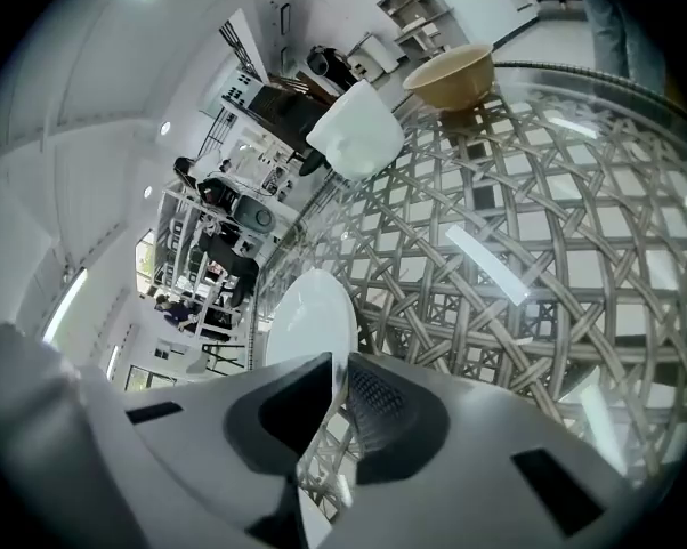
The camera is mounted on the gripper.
- lens-to-pixel 378,195 distance: 20 centimeters
- viewer distance to pixel 373,221: 19 centimeters
- distance from camera to pixel 345,185: 26 centimeters
- distance from pixel 421,122 to pixel 414,154: 7 centimeters
- estimated depth of pixel 414,154: 17 centimeters
- viewer distance to pixel 477,366: 8 centimeters
- depth at pixel 283,336: 19 centimeters
- depth reading for pixel 421,122: 18 centimeters
